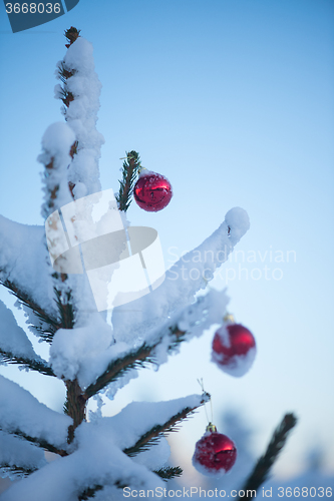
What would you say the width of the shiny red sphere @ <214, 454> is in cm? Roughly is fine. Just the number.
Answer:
6
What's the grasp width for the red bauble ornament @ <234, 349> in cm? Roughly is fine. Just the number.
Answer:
6
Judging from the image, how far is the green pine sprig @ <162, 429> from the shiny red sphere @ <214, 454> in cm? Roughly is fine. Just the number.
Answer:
9
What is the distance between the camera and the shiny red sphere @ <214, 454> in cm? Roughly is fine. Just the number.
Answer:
50
